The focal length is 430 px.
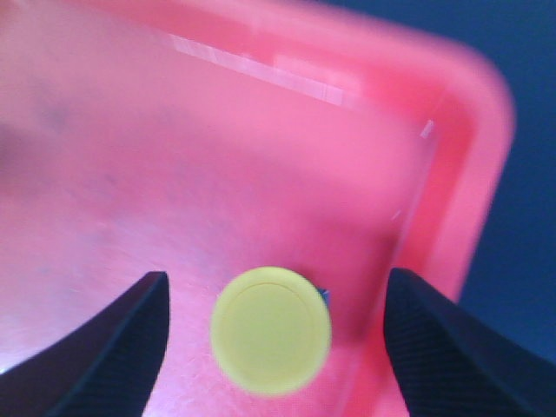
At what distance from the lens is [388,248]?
0.217m

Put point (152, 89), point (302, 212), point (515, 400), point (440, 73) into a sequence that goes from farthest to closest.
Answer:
point (152, 89) → point (302, 212) → point (440, 73) → point (515, 400)

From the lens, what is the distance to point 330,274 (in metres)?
0.217

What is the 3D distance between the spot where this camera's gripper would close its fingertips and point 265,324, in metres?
0.024

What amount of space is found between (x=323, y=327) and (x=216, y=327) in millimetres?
35

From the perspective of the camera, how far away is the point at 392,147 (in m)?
0.230

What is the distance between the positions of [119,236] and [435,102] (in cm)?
17.9

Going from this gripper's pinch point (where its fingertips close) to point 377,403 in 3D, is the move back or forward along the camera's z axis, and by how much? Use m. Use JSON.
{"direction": "forward", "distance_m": 0.060}

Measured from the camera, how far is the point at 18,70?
0.884 ft

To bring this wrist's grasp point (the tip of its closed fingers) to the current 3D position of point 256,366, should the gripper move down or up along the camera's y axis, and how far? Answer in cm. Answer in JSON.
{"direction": "down", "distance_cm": 2.5}

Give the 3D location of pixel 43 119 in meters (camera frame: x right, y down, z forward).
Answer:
(-0.140, -0.045, 0.258)

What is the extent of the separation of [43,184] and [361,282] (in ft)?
0.610

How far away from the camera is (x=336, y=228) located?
0.223 metres

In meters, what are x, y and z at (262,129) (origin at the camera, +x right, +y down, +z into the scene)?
(-0.008, -0.036, 0.240)

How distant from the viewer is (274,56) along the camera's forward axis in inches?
9.27

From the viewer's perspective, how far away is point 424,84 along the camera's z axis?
0.209m

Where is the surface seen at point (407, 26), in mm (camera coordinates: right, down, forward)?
(74, -97, 248)

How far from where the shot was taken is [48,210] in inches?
9.56

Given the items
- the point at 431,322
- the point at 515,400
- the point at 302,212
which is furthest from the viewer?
the point at 302,212

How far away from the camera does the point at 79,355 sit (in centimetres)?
7.6

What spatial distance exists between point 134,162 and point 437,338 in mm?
199

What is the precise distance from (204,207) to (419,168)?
0.116m

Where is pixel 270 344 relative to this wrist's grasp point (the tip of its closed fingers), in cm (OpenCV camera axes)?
(-0.2, 1.8, 1.8)

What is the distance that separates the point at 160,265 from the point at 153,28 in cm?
14.0

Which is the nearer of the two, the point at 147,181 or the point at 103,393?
the point at 103,393

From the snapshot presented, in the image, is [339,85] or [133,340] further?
[339,85]

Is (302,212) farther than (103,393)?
Yes
